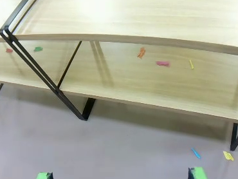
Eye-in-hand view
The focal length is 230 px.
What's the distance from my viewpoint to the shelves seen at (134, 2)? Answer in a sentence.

From the lens, the shelves seen at (134, 2) is about 324 mm away.

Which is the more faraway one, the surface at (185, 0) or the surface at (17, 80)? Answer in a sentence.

Seen from the camera, of the surface at (185, 0) and the surface at (17, 80) the further one is the surface at (17, 80).

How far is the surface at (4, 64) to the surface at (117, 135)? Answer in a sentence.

The surface at (117, 135) lies at a distance from the surface at (4, 64) of about 388 mm.

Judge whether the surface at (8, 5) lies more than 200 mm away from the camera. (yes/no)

yes

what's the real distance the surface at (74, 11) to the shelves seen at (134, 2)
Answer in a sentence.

Measured point to point, the surface at (74, 11) and the shelves seen at (134, 2) are 96 mm apart.

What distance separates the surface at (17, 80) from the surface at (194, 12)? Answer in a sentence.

The distance from the surface at (17, 80) to the surface at (194, 12) is 467 mm.

